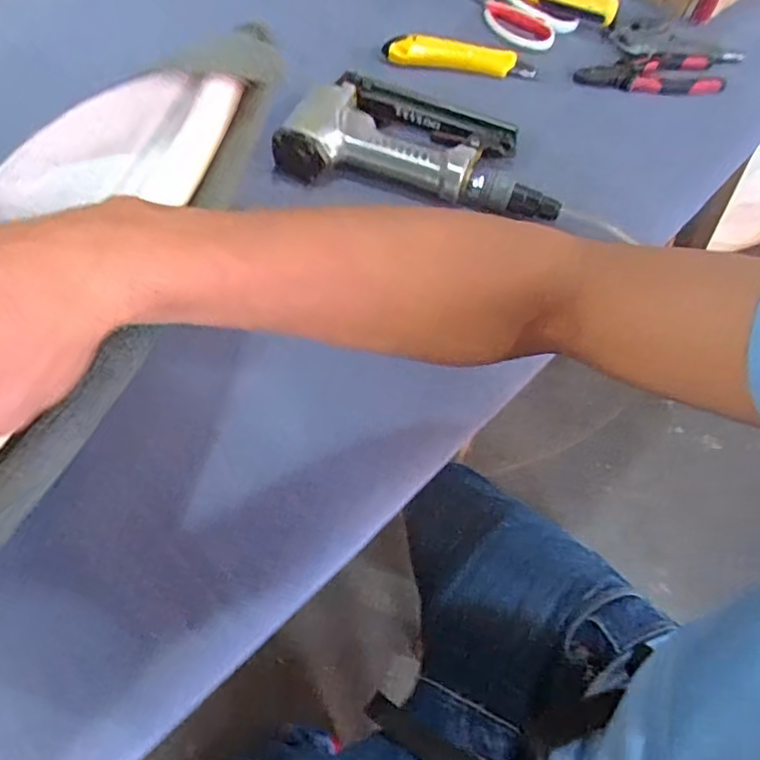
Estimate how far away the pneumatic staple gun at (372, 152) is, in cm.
55.7
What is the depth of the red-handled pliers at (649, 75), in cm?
61.7
